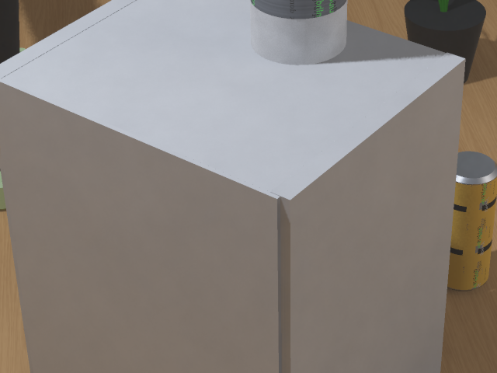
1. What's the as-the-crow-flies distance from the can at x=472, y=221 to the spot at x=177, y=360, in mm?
My estimate is 355 millimetres.
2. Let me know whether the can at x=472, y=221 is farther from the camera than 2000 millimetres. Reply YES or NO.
NO
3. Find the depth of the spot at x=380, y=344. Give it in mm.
1135 millimetres, roughly.
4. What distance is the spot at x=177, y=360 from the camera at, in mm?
Looks like 1095 millimetres.
